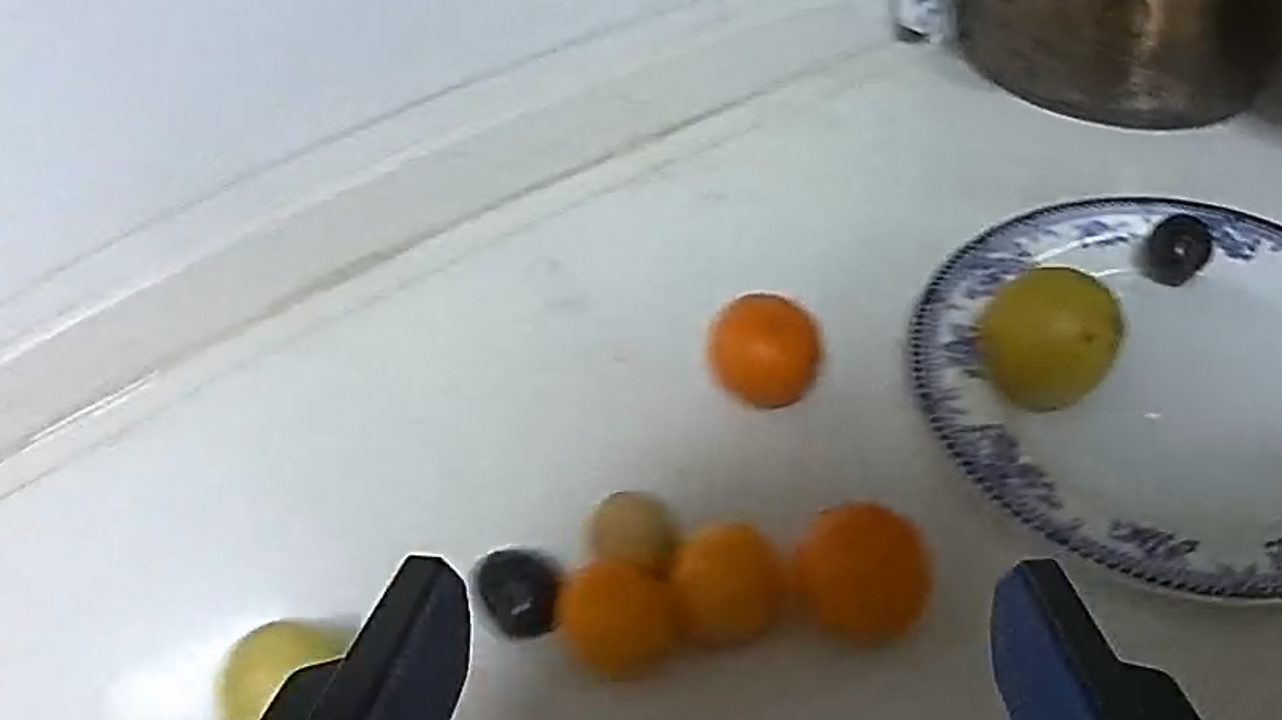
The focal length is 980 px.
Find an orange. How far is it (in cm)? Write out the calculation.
Pixel: (860, 567)
Edge pixels: (861, 504), (861, 641)
Span in the image = 641 - 504 = 137 px
Actual span ~ 3.8 cm
Distance from the camera = focal length * actual span / span in the image = 980 * 3.8 / 137 = 27.2 cm
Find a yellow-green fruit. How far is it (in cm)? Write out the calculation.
Pixel: (1053, 325)
Edge pixels: (997, 388), (1103, 283)
Span in the image = sqrt((1103 - 997)**2 + (388 - 283)**2) = 149 px
Actual span ~ 5.1 cm
Distance from the camera = focal length * actual span / span in the image = 980 * 5.1 / 149 = 33.5 cm
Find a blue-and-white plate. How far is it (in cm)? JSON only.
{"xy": [1236, 453], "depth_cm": 30.3}
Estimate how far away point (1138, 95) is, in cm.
47.9
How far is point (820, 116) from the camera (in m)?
0.52
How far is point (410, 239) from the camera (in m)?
0.45
